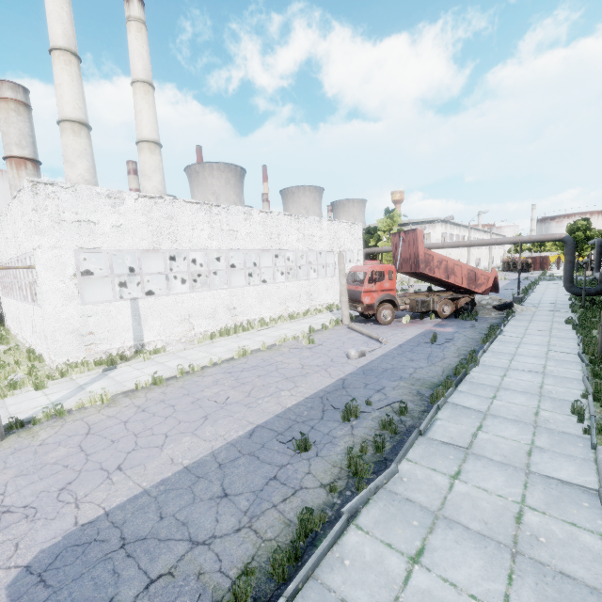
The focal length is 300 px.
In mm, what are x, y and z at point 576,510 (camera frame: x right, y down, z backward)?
(4353, 3311, -4762)

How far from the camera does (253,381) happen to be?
35.2 ft

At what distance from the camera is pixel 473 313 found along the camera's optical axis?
1991cm

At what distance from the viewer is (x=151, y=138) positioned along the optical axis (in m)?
33.5

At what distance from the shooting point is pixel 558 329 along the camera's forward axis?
51.6 ft

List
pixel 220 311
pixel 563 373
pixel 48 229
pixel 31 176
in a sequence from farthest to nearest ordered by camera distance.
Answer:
1. pixel 31 176
2. pixel 220 311
3. pixel 48 229
4. pixel 563 373

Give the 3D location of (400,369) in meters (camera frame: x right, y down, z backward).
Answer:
(3.70, 2.54, -11.23)

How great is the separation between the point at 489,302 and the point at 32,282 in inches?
1065

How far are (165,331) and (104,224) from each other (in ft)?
19.6

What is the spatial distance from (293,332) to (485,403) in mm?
11296

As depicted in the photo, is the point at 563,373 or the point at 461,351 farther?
the point at 461,351

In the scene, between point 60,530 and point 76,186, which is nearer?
point 60,530

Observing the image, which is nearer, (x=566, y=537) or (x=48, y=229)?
(x=566, y=537)

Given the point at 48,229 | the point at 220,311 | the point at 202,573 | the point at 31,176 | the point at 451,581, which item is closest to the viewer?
the point at 451,581

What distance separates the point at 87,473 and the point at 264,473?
3.70 metres

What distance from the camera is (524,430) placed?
697 cm

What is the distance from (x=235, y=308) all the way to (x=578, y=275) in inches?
2149

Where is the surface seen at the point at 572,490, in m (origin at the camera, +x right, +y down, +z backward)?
(4.65, 3.25, -5.16)

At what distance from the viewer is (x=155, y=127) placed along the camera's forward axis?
33812mm

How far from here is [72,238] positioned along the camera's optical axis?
1308 cm

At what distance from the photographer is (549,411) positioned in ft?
25.4

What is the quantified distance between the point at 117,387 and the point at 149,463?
5.56 m

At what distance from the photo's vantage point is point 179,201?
16594 millimetres
